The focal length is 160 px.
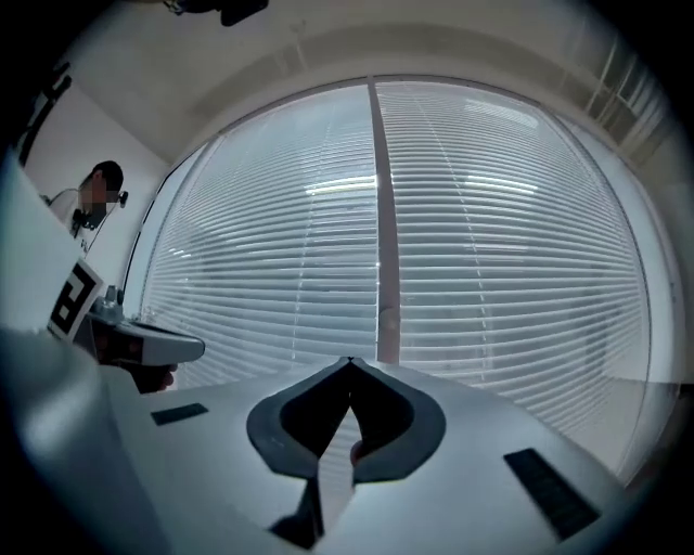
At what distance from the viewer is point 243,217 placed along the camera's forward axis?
0.360 m

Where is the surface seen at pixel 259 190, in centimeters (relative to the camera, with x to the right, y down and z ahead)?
(-23.8, -23.0, 38.1)

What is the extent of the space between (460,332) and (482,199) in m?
0.253

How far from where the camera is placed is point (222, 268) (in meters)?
0.328

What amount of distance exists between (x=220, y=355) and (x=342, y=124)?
69.2 centimetres

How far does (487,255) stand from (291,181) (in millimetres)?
445

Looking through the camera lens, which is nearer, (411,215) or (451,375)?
(451,375)

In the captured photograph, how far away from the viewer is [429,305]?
0.740 feet

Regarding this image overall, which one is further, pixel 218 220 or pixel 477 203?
pixel 218 220

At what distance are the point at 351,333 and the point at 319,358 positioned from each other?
0.212ft

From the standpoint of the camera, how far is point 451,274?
0.755 ft

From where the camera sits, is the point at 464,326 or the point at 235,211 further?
the point at 235,211

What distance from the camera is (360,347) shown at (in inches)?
8.93

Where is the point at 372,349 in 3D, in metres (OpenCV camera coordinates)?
(0.035, 0.107, 0.222)

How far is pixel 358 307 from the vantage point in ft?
0.809

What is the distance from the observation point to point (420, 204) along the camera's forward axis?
271 mm

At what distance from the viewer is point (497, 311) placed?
0.198 m

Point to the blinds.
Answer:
(511, 240)
